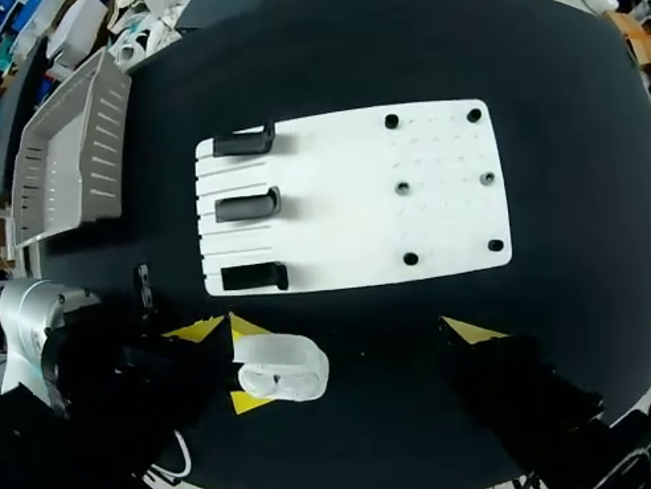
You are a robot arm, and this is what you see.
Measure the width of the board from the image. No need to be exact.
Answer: Around 6in, I'd say.
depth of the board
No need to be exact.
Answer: Somewhere near 9in.
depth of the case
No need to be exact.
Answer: It's about 5in away.
